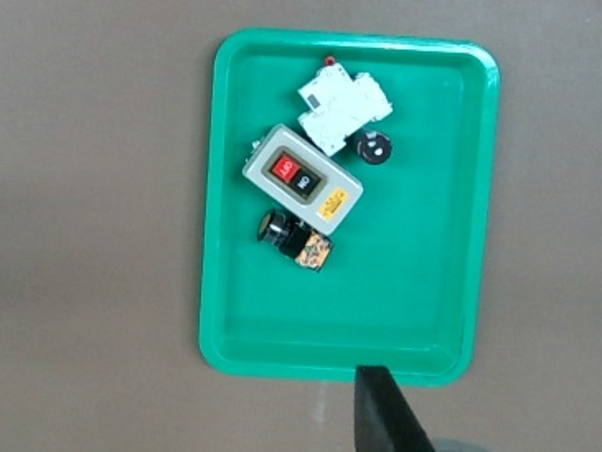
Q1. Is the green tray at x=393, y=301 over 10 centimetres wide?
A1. yes

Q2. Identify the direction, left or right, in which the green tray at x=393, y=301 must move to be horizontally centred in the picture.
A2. left

